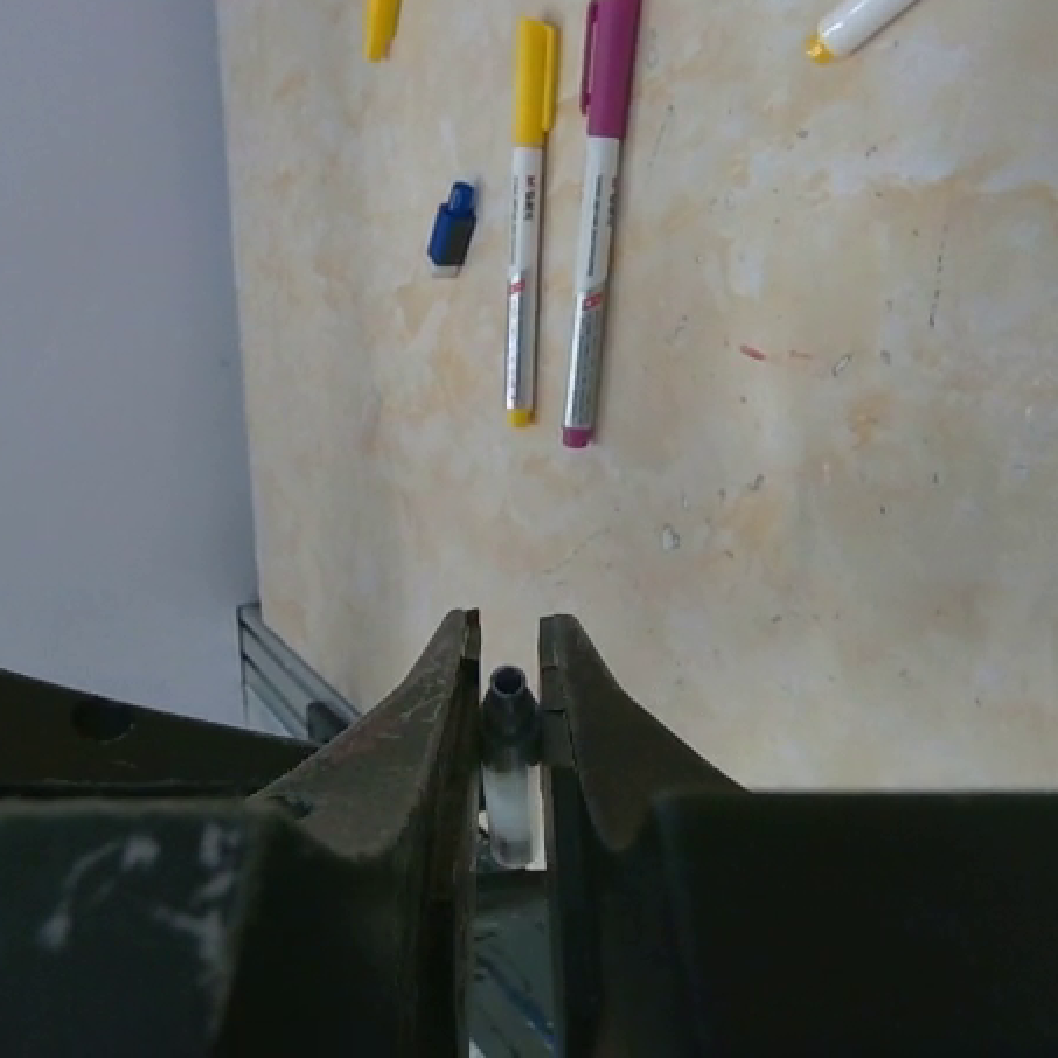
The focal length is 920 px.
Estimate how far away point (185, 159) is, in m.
0.72
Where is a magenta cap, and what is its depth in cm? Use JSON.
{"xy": [615, 12], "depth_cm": 26.6}
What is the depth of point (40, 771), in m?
0.14
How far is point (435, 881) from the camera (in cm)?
7.2
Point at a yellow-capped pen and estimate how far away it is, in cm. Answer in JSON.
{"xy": [536, 36], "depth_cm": 30.3}
